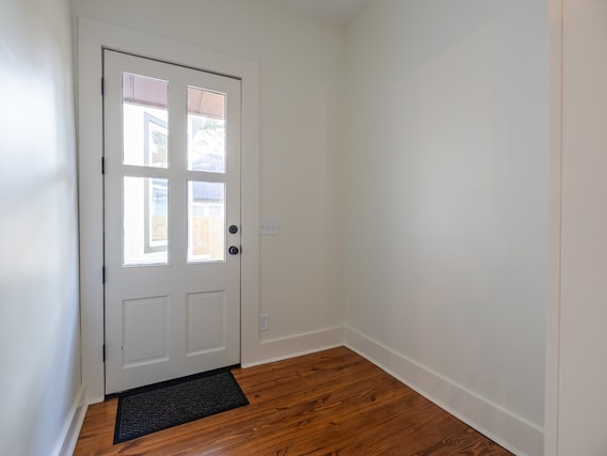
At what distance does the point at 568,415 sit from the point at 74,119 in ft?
8.07

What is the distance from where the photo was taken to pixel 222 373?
204 cm

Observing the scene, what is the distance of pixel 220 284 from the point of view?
2076mm

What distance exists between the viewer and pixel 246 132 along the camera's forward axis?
84.0 inches

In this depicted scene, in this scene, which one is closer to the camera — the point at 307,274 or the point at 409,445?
the point at 409,445

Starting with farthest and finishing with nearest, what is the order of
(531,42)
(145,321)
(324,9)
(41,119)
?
(324,9) → (145,321) → (531,42) → (41,119)

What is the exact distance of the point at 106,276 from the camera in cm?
172

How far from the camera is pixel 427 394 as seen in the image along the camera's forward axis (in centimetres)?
186

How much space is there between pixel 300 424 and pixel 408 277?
1.17 m

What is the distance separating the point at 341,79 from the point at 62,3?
6.65 feet

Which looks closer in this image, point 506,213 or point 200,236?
point 506,213

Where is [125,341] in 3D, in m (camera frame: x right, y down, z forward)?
(-1.17, 0.74, 1.77)

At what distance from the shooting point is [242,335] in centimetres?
215

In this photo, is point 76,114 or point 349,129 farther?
point 349,129

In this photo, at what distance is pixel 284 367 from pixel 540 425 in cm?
149

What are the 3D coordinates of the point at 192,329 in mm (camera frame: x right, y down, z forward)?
(-810, 734, 1984)

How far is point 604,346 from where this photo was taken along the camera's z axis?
743 millimetres

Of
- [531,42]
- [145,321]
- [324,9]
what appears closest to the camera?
[531,42]

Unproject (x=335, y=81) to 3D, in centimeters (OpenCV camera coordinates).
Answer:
(28, -134, 257)

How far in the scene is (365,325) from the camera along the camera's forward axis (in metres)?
2.41

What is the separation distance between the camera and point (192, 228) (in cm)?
198

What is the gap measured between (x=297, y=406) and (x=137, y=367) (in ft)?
3.55

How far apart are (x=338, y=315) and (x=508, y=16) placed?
231 cm
